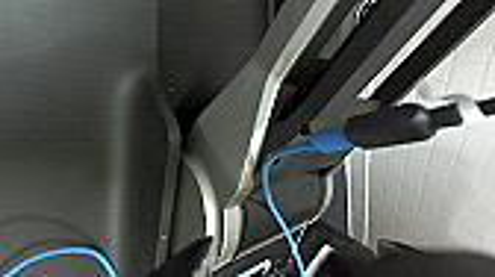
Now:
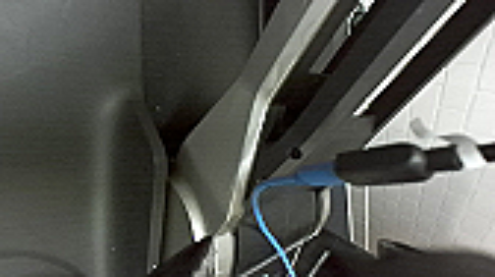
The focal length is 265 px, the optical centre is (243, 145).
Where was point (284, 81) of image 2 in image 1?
[296, 60]
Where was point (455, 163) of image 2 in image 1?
[455, 119]
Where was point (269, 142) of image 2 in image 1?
[280, 120]
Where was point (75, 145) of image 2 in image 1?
[94, 119]
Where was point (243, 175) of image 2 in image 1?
[254, 147]
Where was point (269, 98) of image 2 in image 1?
[281, 77]
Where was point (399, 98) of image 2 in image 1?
[404, 84]
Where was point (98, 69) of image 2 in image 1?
[118, 47]
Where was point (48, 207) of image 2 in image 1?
[68, 177]
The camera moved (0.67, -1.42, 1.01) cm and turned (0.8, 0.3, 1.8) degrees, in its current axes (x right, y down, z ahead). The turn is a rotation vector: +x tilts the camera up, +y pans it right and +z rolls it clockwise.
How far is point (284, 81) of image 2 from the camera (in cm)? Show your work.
Match in image 1: (296, 60)
Lens distortion: small
Without the rotation = (296, 60) rotated by (-0.8, -0.3, -1.8) degrees = (292, 63)
Parallax in y = 63 - 81 = -18 px
Pixels from centre = 63 - 145 = -82 px
Depth = (focal length * move down - pixels from centre * move ahead) / parallax = (265 * (-1.42) - (-82) * 1.01) / (-18) = (-376.3 - (-82.82)) / (-18) = -293.48 / (-18) = 16.3 cm
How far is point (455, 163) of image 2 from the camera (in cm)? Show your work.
Match in image 1: (455, 119)
Lens distortion: small
Without the rotation = (455, 119) rotated by (-0.8, -0.3, -1.8) degrees = (452, 116)
Parallax in y = 116 - 163 = -47 px
Pixels from centre = 116 - 145 = -29 px
Depth = (focal length * move down - pixels from centre * move ahead) / parallax = (265 * (-1.42) - (-29) * 1.01) / (-47) = (-376.3 - (-29.29)) / (-47) = -347.01 / (-47) = 7.4 cm
